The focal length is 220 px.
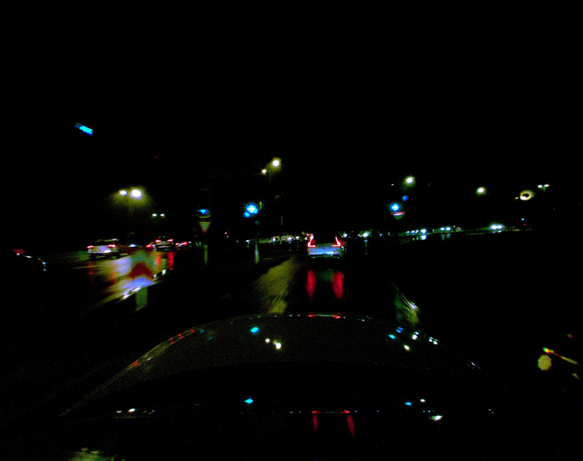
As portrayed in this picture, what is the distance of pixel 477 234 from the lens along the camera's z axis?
22.1 metres

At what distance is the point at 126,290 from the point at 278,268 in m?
5.05

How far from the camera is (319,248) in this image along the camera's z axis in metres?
10.2

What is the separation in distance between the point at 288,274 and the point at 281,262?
3.03m

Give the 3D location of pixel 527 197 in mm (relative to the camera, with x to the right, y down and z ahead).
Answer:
(21718, -2979, 20446)

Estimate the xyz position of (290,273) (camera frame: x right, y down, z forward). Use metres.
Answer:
(-0.21, 1.61, 8.06)

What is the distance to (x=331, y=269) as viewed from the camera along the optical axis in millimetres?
8747

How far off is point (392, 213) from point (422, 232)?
129 feet

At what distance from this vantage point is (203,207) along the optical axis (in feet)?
103

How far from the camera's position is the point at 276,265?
32.3ft

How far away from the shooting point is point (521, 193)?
20930 millimetres

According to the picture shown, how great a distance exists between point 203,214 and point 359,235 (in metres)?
24.7

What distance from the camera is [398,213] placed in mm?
12090

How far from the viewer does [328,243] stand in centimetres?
1005

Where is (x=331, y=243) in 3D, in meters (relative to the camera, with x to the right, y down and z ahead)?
(1.65, 0.64, 10.04)

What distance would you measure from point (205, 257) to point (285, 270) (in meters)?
8.49

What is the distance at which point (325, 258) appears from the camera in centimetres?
1011
